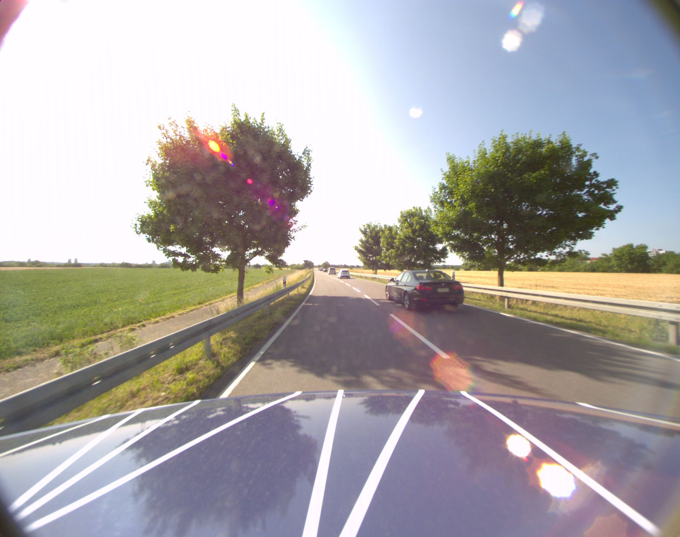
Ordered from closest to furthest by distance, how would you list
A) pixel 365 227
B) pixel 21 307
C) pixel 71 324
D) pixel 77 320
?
1. pixel 71 324
2. pixel 77 320
3. pixel 21 307
4. pixel 365 227

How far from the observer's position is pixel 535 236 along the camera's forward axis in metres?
10.6

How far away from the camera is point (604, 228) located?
11.4m

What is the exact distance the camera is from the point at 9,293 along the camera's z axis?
22.6 m

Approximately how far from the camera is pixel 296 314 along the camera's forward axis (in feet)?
30.0

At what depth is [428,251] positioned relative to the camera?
2455cm

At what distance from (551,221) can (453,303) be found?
26.4 feet

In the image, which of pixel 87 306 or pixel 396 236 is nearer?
pixel 87 306

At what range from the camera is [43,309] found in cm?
1521

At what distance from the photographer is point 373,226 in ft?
132

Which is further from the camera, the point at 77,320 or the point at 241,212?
the point at 77,320

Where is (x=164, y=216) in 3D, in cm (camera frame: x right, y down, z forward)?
(-769, -238, 1040)

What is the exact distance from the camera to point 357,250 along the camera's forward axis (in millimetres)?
39510

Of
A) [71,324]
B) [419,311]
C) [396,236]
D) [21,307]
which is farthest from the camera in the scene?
[396,236]

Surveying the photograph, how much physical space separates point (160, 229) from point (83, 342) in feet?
17.9

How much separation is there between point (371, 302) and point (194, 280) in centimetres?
3787

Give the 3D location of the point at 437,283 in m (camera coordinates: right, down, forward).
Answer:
(2.81, 0.35, 6.98)

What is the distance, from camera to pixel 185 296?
23.0m

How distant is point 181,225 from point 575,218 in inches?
681

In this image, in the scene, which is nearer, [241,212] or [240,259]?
[241,212]

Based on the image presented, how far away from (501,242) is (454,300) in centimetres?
1008

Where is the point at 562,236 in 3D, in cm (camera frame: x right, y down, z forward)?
(918, -142, 991)

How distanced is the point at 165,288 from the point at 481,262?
32.4m
